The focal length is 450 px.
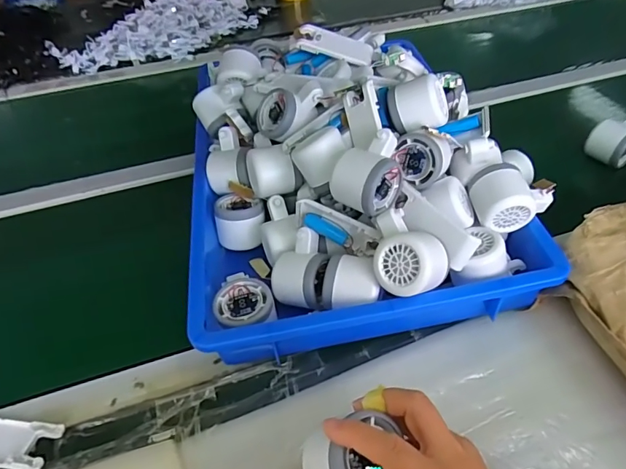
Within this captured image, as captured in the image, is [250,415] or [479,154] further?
[479,154]

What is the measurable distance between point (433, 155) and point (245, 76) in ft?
0.995

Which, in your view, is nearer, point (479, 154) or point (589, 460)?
point (589, 460)

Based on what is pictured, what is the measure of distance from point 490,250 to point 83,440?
42.1 cm

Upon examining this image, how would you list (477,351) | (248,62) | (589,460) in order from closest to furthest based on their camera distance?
(589,460), (477,351), (248,62)

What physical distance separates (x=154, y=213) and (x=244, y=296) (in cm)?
49.7

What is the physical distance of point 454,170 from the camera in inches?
19.52

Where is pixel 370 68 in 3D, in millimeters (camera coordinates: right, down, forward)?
(77, -220, 585)

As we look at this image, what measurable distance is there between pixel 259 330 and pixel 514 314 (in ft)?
0.864

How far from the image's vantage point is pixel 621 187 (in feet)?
2.182

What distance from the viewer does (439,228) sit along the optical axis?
16.70 inches

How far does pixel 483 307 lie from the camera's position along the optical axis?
0.457 metres

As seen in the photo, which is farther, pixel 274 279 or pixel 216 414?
pixel 274 279

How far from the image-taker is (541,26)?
3.488ft

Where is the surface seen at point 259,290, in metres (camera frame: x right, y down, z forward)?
(-0.053, 0.056, 0.454)

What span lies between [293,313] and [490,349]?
0.673 ft

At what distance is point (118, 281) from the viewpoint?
31.82 inches

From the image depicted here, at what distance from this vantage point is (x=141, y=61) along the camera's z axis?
0.931m

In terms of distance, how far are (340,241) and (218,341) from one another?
156 millimetres

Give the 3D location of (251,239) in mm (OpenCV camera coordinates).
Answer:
(-71, 6, 529)

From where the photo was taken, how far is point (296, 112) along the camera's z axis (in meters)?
0.513

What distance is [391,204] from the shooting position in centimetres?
45.0

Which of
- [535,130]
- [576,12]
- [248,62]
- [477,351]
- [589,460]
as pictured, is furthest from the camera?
[535,130]
